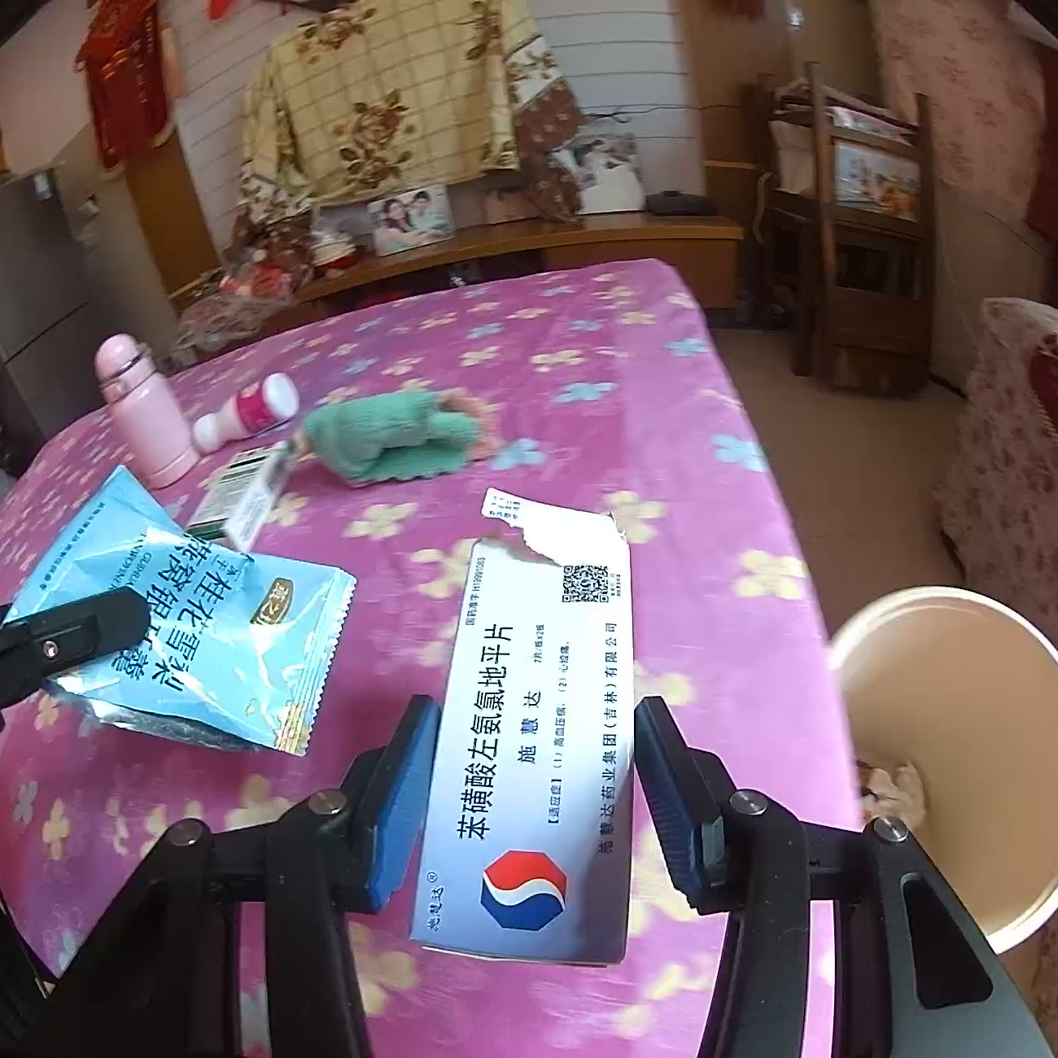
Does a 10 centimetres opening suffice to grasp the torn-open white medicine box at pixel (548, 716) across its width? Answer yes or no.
Yes
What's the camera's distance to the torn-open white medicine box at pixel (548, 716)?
109 millimetres
